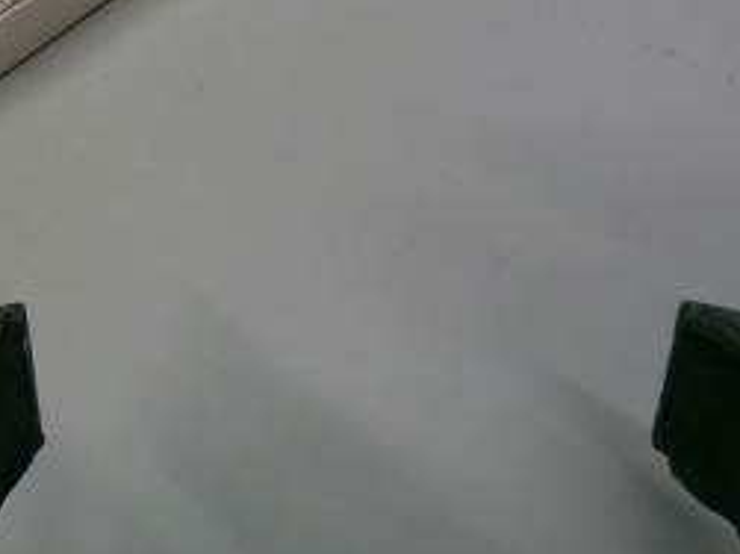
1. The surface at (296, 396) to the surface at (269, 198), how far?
It comes to 4.9 centimetres.
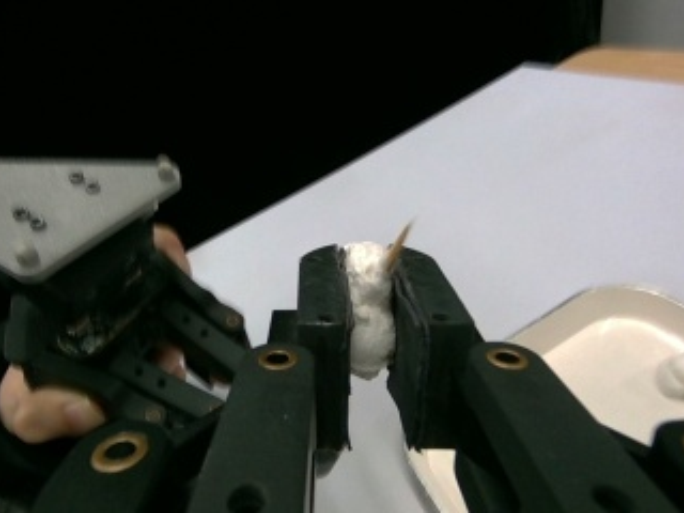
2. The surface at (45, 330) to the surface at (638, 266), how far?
It comes to 30.1 centimetres.
